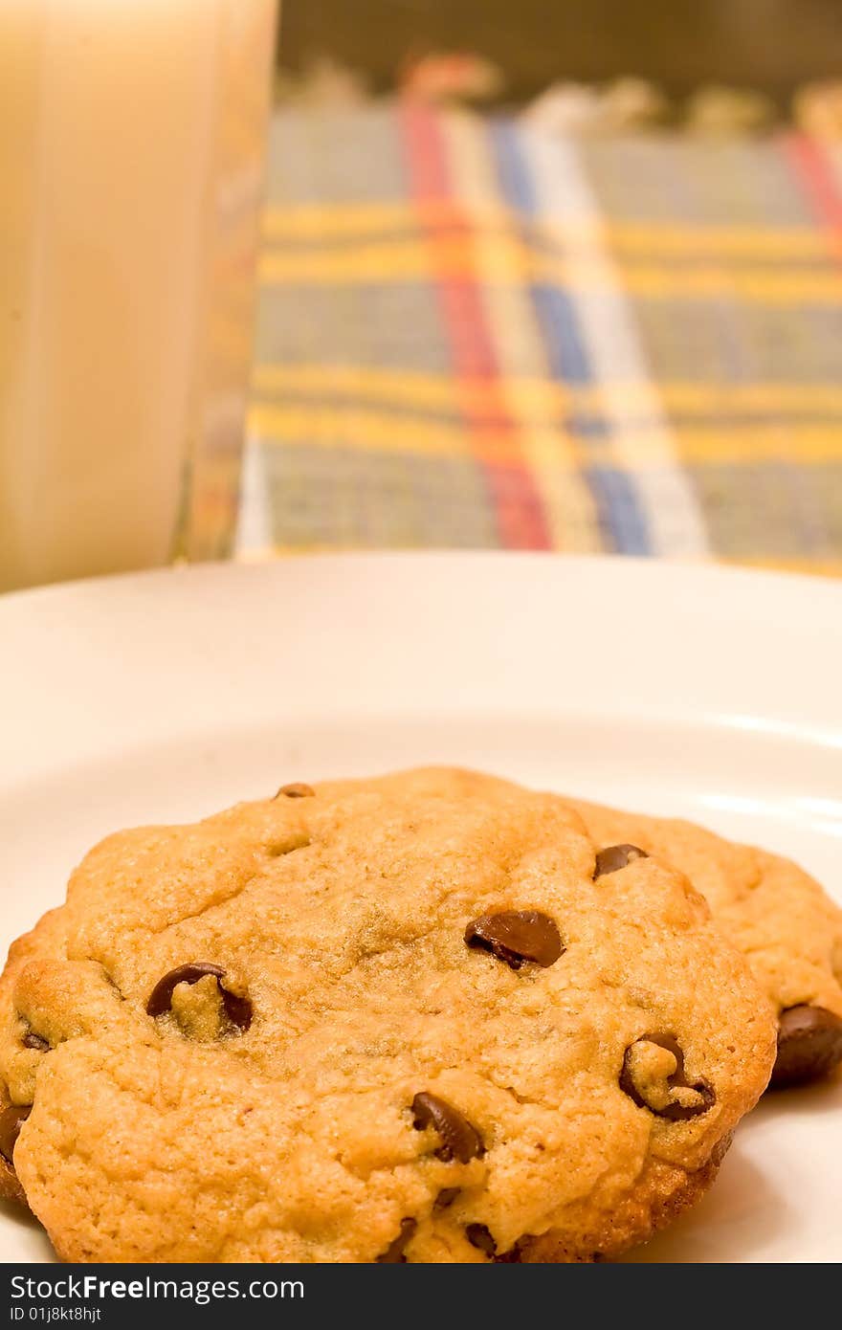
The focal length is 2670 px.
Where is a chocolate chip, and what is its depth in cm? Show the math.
Pixel: (191, 978)
Edges: (157, 982), (251, 1005)
Apparent span = sqrt((251 - 157)^2 + (1005 - 982)^2) = 97 px
True span: about 1.0 cm
Distance from the camera = focal length * true span / apparent span = 2670 * 1.0 / 97 = 27.5 cm
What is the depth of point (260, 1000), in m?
0.279
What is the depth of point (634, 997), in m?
0.280
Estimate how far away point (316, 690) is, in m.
0.342
